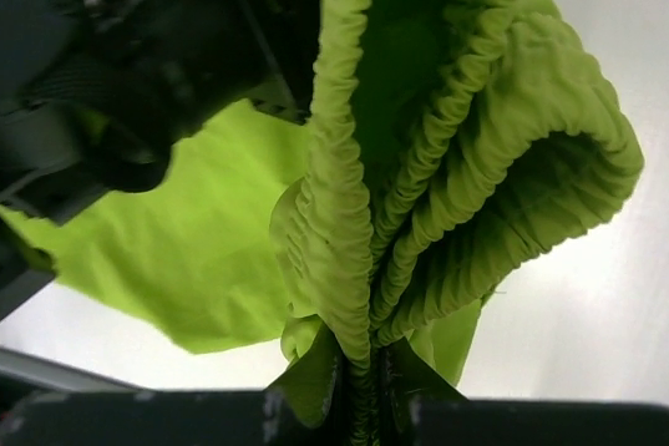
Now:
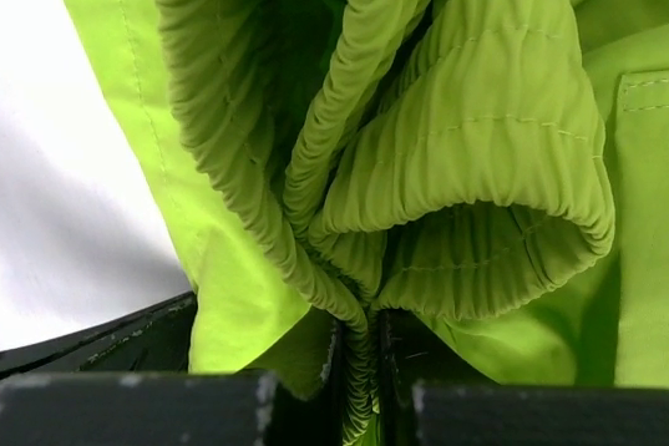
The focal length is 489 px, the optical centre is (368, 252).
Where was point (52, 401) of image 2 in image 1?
on the gripper
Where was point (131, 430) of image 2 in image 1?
on the gripper
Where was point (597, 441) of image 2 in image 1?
on the gripper
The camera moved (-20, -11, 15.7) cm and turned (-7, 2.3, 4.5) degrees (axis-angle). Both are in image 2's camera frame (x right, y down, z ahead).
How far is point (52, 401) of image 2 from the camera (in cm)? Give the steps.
Same point in image 1: it moves with the camera, so can't triangulate
Depth by eye: about 3.7 cm
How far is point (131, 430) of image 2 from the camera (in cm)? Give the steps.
Same point in image 1: it moves with the camera, so can't triangulate
Depth by eye: about 3.7 cm
